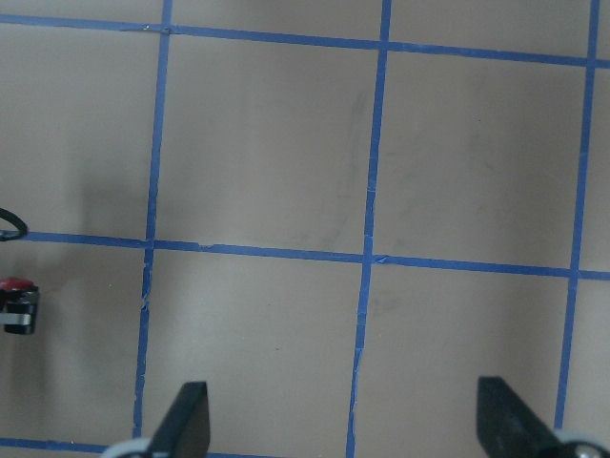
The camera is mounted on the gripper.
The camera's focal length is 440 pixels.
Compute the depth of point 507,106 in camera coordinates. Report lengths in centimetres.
49 cm.

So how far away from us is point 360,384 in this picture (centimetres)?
50 cm.

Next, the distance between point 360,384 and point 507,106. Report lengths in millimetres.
353 mm.

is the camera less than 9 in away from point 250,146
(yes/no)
No.

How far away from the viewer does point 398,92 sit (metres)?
0.49 m.

